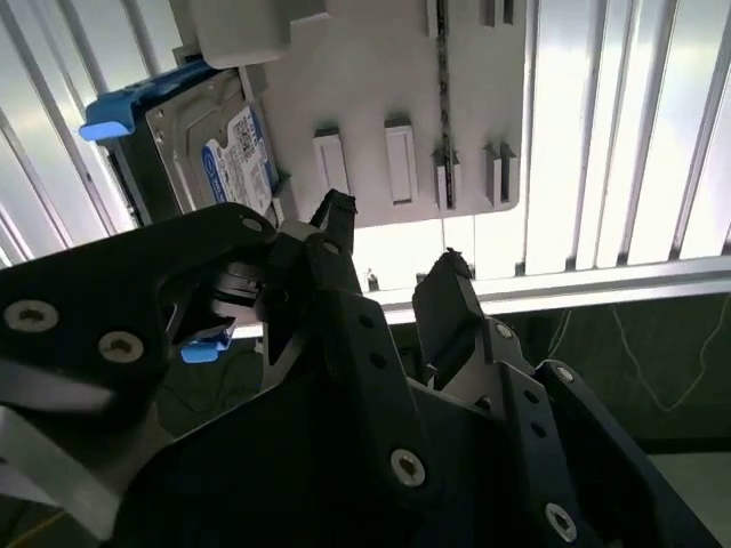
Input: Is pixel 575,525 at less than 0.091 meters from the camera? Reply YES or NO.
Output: YES.
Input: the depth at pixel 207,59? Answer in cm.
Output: 15.4 centimeters.
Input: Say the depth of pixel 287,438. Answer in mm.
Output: 69 millimeters.
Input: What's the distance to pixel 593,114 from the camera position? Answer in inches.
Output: 11.8 inches.
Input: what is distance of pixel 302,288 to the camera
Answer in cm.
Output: 10.7 centimeters.
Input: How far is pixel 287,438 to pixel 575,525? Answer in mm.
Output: 45 millimeters.
